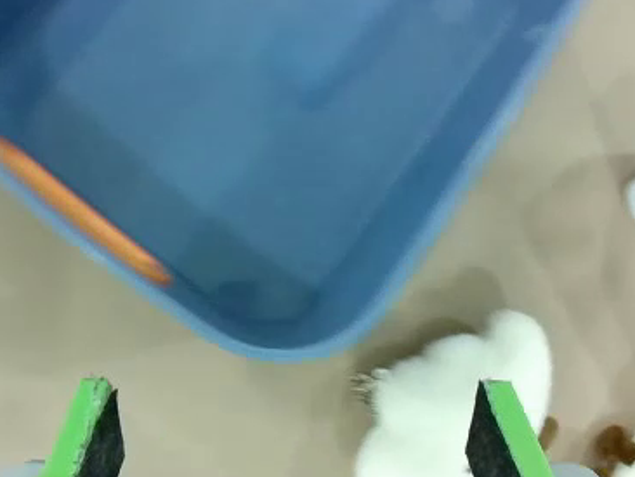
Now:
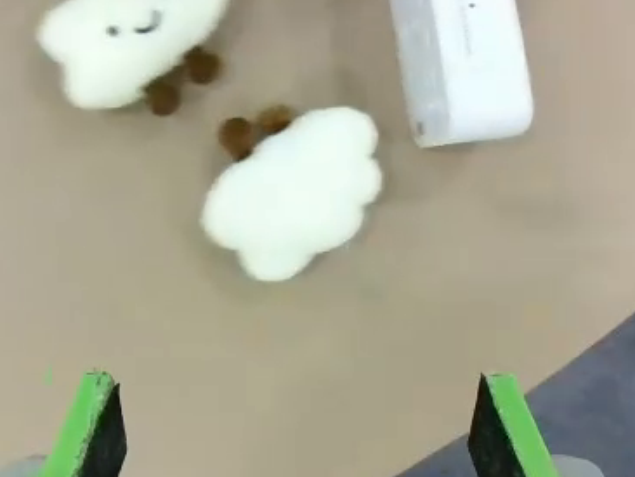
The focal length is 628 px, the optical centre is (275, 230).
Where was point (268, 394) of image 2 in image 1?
out of view
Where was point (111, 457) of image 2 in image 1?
on the gripper
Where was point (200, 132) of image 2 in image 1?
out of view
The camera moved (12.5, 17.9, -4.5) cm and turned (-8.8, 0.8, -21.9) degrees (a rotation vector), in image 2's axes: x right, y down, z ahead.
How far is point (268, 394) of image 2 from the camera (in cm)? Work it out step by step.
Same point in image 1: out of view, so can't triangulate
Depth by eye ≈ 37.1 cm
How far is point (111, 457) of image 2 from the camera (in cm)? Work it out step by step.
Same point in image 1: it moves with the camera, so can't triangulate
Depth by eye ≈ 12.9 cm
